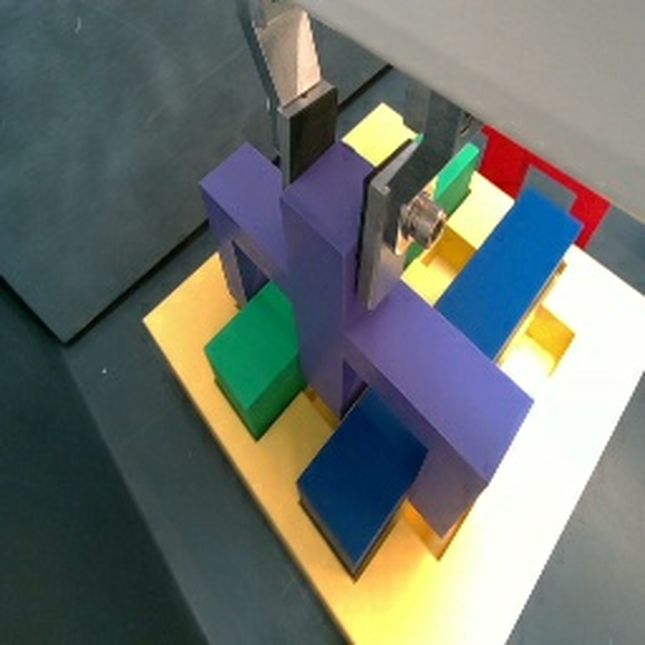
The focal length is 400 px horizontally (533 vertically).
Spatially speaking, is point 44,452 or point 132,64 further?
point 132,64

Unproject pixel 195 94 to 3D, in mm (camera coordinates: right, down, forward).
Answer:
(-102, -147, 333)

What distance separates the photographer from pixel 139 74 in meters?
0.31

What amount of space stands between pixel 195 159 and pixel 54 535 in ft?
0.78

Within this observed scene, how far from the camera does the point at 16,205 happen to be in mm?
281

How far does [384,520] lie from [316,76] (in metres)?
0.13

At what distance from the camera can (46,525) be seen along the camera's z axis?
0.19 metres

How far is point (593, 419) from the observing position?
21.0 cm

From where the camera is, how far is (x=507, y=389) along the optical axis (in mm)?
139

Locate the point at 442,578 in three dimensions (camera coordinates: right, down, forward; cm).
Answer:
(5.9, 8.9, 18.3)

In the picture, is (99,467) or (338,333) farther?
(99,467)

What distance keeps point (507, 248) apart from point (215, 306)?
179mm

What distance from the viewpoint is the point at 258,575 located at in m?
0.23

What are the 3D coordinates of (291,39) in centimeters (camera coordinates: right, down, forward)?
(-0.7, -6.7, 12.2)

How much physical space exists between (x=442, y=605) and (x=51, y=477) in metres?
0.20

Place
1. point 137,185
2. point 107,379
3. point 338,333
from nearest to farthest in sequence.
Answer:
1. point 338,333
2. point 107,379
3. point 137,185

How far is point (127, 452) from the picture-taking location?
0.891 feet

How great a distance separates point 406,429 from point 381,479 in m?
0.02

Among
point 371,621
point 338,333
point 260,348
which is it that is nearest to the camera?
point 338,333

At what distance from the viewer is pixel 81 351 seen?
12.10 inches

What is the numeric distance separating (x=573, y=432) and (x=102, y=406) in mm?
303

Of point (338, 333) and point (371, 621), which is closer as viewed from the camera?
point (338, 333)

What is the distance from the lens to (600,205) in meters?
0.27
